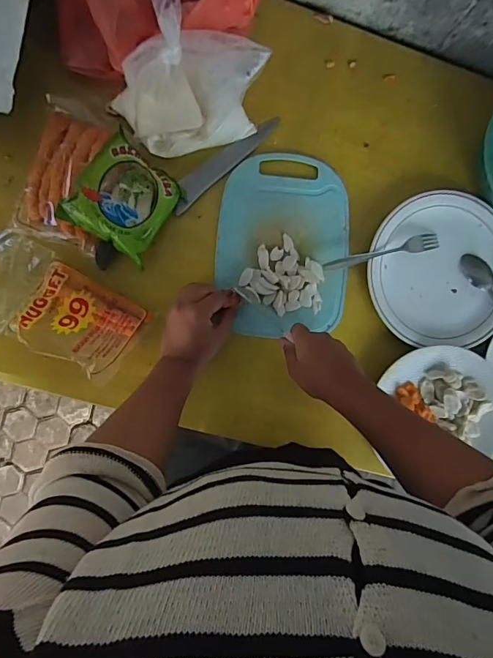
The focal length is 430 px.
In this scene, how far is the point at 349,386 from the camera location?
0.492m

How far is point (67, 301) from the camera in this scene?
0.560 metres

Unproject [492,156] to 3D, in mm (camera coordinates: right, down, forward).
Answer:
(320, -221, 576)

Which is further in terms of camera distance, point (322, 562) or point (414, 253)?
point (414, 253)

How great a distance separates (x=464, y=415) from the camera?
0.600 m

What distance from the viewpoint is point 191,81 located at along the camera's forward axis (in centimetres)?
55.6

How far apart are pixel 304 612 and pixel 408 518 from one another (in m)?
0.100

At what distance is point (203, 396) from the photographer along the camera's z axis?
1.975 ft

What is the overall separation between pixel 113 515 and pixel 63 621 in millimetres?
126

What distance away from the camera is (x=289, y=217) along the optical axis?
611mm

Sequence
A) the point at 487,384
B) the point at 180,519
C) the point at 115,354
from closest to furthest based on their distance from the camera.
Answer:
the point at 180,519 → the point at 115,354 → the point at 487,384

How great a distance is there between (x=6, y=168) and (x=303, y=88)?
16.06 inches

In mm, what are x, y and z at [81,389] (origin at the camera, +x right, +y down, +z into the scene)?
(-223, 83, 577)

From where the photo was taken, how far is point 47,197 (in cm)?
57.1

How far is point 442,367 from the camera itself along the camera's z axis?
605 millimetres

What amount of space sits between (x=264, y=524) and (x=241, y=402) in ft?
1.184

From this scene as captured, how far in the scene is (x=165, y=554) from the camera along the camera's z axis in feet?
0.736

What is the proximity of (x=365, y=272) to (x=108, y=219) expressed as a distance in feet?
1.131

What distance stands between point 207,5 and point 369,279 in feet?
1.225

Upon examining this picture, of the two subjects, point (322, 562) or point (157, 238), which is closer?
point (322, 562)

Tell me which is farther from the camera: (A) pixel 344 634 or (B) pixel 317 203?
(B) pixel 317 203

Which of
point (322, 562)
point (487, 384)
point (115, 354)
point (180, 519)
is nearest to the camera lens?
point (322, 562)

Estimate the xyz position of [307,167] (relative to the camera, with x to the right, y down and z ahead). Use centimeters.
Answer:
(8.5, -22.0, 61.6)
